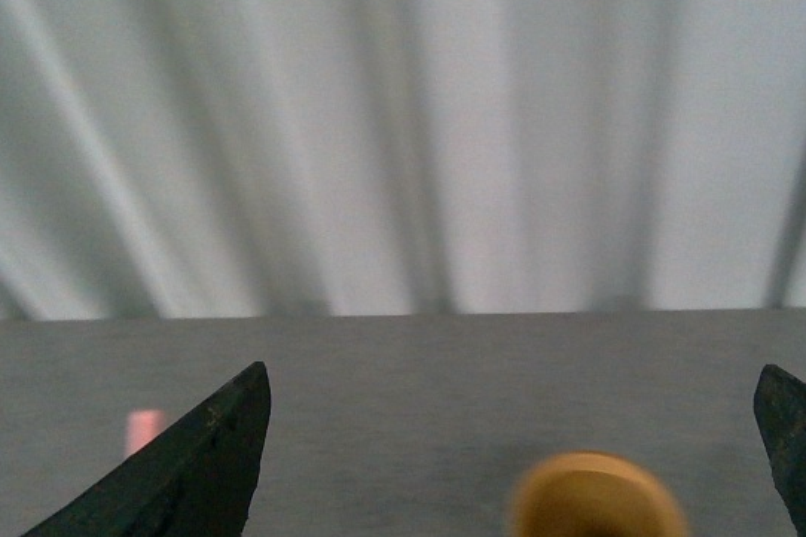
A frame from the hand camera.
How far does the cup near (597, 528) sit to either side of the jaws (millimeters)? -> right: 71 millimeters
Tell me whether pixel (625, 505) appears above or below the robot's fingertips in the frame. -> below
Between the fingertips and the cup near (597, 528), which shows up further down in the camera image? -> the cup near (597, 528)
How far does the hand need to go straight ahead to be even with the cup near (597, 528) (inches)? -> approximately 5.0 inches
